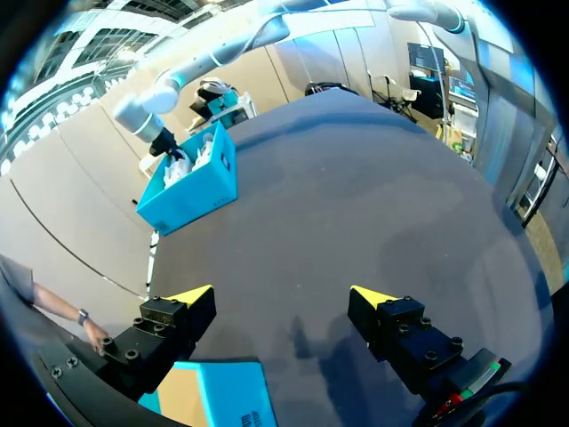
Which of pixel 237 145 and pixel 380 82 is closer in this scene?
pixel 237 145

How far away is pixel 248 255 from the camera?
0.385 meters

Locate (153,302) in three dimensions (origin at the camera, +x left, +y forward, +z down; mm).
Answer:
(62, 69, 40)

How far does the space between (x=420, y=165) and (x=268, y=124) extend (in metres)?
0.662

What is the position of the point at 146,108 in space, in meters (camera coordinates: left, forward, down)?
(0.424, 0.394, -0.343)

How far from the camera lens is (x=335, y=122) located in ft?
1.998

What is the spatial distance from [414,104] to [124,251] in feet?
12.777

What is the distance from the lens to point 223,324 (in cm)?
30.4

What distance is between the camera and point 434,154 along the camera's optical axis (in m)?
0.367

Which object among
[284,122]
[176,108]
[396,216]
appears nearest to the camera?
[396,216]

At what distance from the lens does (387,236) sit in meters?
0.303

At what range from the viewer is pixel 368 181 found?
0.393 meters

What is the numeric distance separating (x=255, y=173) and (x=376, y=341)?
0.545 metres

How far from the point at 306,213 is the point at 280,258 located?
0.111 meters

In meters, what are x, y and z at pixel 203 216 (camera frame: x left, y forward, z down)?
(0.236, 0.525, -0.005)

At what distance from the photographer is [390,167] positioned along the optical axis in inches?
15.54

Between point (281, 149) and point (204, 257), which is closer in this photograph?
point (204, 257)

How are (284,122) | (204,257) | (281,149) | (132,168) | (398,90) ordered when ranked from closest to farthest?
(204,257) → (281,149) → (284,122) → (398,90) → (132,168)

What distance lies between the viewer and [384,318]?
66 mm

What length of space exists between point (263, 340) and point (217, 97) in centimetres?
200.0

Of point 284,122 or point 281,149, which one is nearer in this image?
point 281,149

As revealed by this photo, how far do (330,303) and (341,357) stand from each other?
0.091 m

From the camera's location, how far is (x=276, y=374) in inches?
8.68
